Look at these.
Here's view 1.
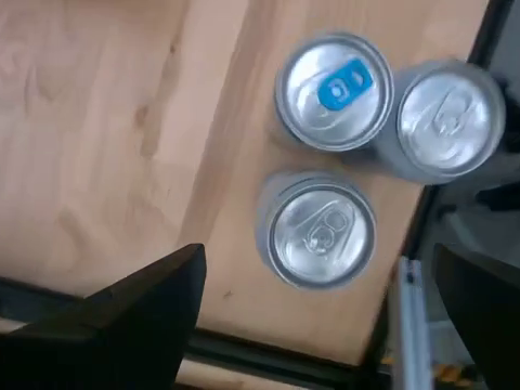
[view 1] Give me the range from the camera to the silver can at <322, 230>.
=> 6.4 inches.
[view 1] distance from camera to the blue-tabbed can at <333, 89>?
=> 5.9 inches.
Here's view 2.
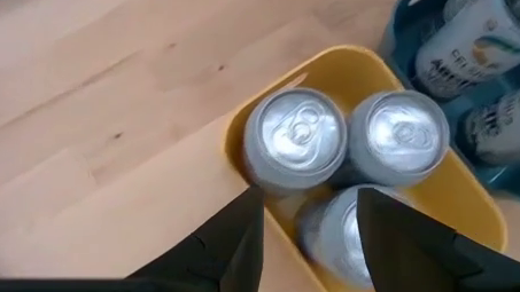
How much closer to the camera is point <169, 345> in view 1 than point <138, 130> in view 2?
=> 9.9 inches.
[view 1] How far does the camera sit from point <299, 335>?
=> 12.0 inches.
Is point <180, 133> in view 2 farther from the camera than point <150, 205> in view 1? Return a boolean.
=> True
